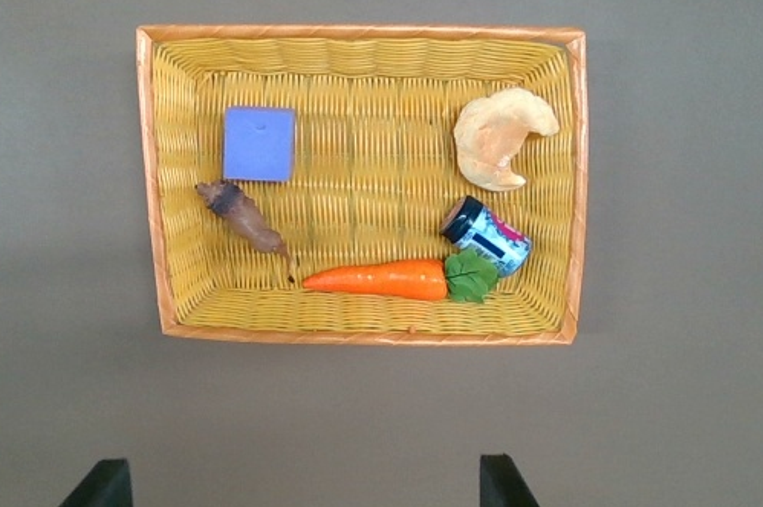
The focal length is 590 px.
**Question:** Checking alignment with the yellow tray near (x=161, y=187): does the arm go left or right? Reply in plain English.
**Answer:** Left.

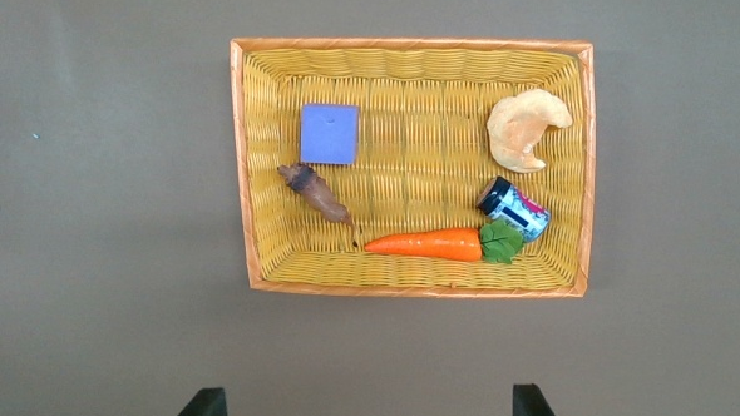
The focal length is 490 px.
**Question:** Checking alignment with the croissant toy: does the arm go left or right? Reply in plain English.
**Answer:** Right.

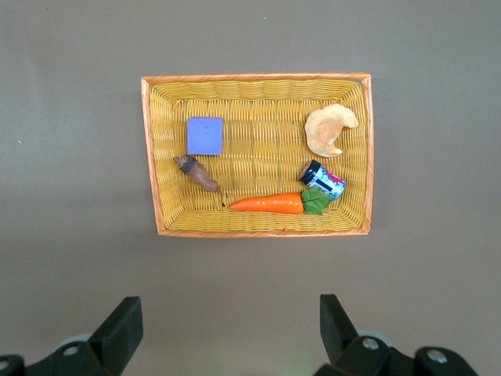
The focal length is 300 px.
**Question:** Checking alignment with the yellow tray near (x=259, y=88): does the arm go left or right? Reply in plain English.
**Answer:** Right.

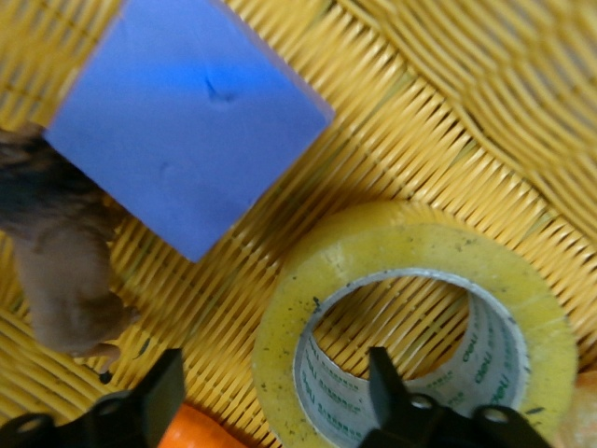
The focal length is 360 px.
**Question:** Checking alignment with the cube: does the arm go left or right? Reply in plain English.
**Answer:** Left.

